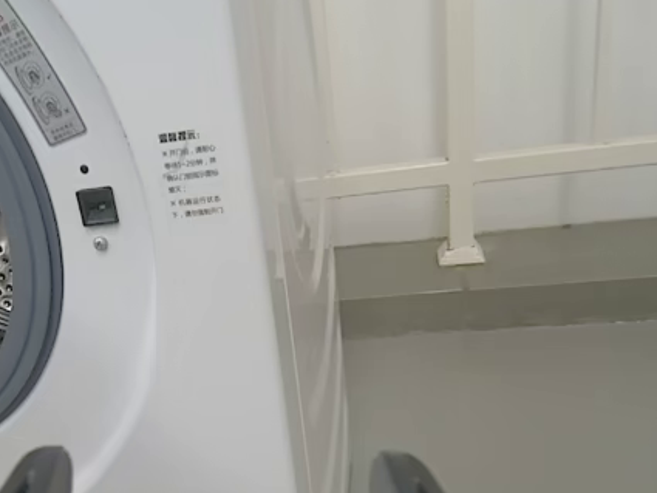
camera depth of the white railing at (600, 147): 118.2 centimeters
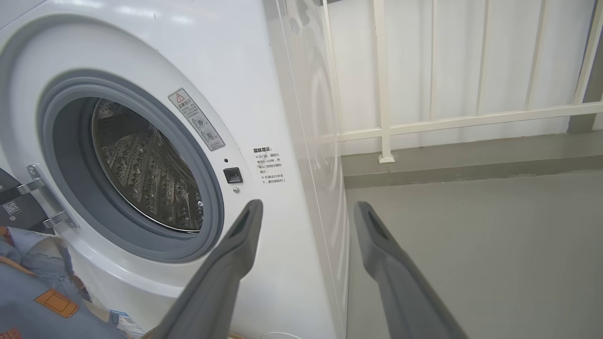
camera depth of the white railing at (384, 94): 93.6 centimeters
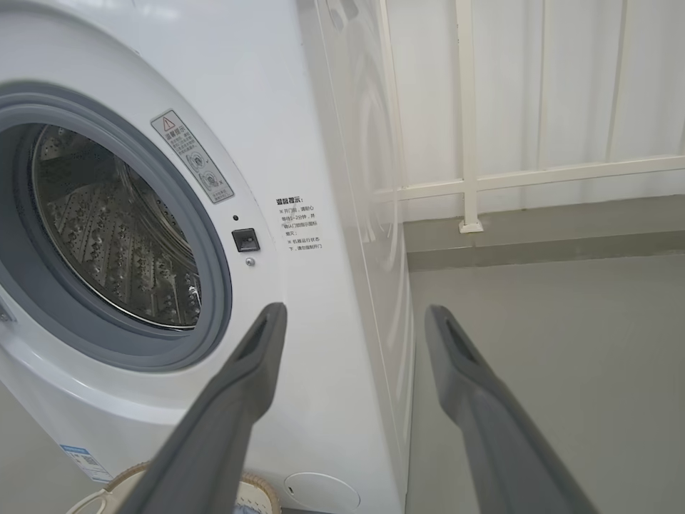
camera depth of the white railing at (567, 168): 93.9 centimeters
